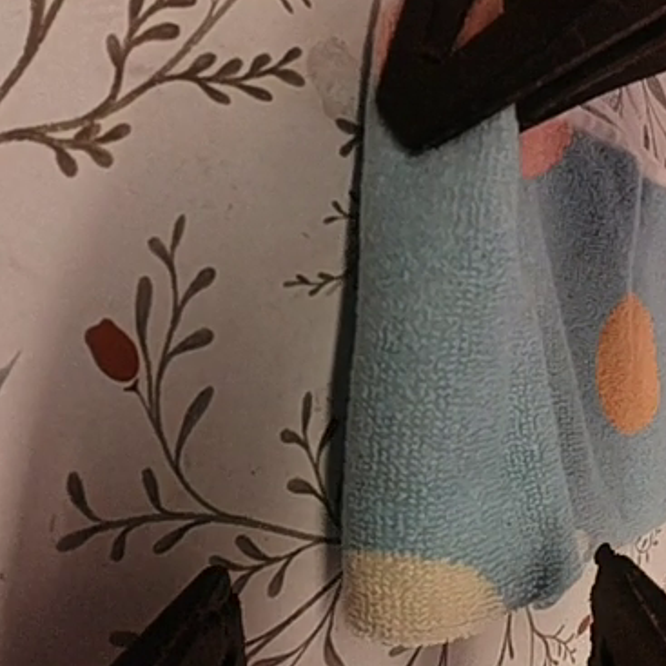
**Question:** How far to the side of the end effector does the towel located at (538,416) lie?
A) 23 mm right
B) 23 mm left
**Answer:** A

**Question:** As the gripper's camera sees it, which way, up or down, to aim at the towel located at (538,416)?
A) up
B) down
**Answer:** A

